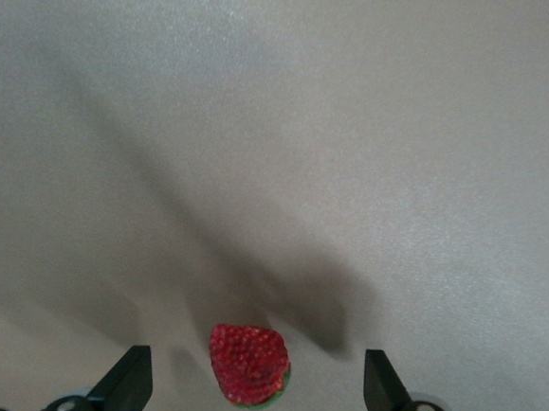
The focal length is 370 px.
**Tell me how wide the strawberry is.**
about 31 mm

